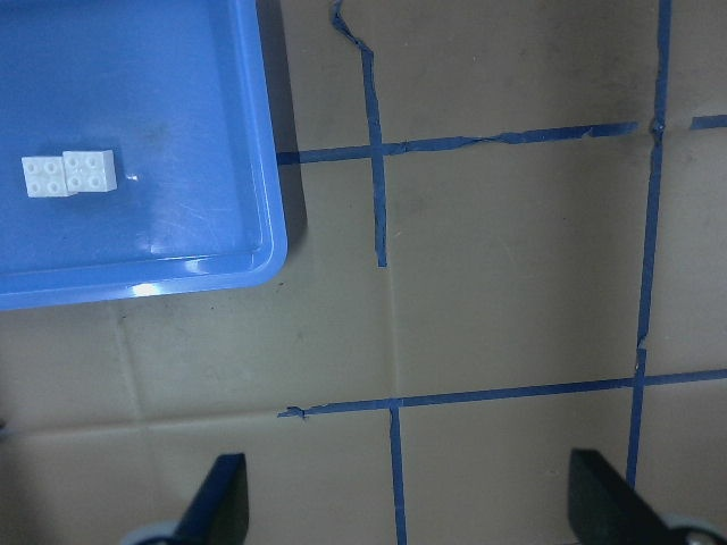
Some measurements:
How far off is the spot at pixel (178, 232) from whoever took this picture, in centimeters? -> That's 45.6 cm.
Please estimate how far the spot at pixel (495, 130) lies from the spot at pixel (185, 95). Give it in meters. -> The distance is about 0.255 m.
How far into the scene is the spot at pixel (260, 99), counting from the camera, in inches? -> The camera is 15.7 in from the spot at pixel (260, 99).
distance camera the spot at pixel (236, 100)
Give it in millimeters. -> About 427 mm from the camera.
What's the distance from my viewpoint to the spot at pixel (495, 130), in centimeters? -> Roughly 43.9 cm from the viewpoint.
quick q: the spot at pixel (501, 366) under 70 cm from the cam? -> yes
